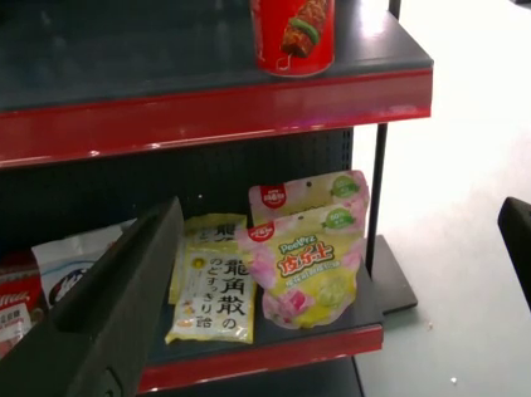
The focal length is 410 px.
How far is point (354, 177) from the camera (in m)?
0.599
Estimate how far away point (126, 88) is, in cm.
31.3
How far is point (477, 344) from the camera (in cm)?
123.9
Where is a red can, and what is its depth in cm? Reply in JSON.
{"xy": [292, 23], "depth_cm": 29.6}
